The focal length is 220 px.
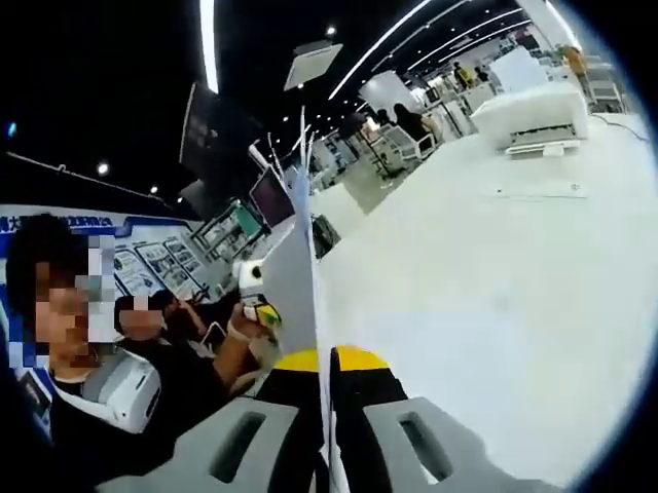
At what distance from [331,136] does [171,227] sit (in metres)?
4.39

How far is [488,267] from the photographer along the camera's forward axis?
0.882ft

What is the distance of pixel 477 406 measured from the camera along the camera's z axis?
137 mm

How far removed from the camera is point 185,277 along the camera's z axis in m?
2.91

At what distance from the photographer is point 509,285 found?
0.22m

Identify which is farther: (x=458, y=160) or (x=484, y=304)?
(x=458, y=160)

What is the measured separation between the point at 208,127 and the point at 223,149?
0.13 meters

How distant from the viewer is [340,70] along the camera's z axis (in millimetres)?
3553

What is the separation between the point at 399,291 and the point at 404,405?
0.34 metres

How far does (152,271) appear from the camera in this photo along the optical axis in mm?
2055

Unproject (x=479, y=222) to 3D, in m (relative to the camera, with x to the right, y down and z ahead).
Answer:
(0.301, -0.054, 0.358)

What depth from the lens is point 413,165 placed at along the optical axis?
3733 mm

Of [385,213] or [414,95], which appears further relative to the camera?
[414,95]

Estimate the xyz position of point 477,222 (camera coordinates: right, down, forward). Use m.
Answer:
(0.300, -0.055, 0.363)

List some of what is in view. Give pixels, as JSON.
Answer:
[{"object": "blue display board", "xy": [123, 252]}]

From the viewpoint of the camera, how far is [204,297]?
3039mm

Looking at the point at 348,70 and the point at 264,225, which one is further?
the point at 348,70

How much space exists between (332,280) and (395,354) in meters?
0.33
